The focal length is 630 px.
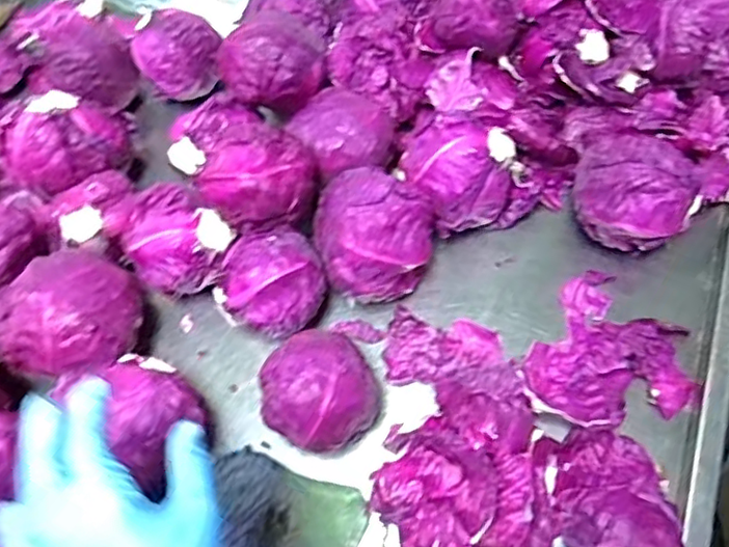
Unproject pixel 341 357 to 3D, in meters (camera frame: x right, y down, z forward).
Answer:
(-0.018, 0.070, 0.541)

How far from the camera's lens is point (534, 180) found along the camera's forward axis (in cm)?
66.3

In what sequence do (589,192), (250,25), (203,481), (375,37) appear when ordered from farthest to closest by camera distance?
1. (375,37)
2. (250,25)
3. (589,192)
4. (203,481)

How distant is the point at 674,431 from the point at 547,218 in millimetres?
249

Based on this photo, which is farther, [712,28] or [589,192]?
[712,28]

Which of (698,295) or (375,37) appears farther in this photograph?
(375,37)

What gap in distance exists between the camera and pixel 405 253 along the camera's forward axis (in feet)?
1.91

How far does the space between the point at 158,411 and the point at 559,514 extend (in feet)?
1.10

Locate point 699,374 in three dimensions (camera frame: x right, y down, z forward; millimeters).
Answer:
(324, 97, 582)

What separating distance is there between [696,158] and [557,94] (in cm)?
16.9

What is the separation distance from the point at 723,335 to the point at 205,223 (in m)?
0.49

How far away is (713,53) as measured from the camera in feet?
2.20

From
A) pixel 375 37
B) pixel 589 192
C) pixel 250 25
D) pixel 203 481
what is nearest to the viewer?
pixel 203 481

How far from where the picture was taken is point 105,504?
0.37 metres

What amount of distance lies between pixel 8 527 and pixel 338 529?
248 millimetres

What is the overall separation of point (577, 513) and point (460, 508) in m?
0.10

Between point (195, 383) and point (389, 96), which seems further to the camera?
point (389, 96)

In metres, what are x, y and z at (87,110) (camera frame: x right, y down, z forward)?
(-0.292, -0.176, 0.692)

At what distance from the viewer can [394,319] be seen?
64.1 centimetres

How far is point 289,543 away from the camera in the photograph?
55.8cm

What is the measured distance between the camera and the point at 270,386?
0.54 m

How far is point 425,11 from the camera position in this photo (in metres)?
0.72

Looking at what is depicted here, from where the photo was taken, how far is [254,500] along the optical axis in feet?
1.92
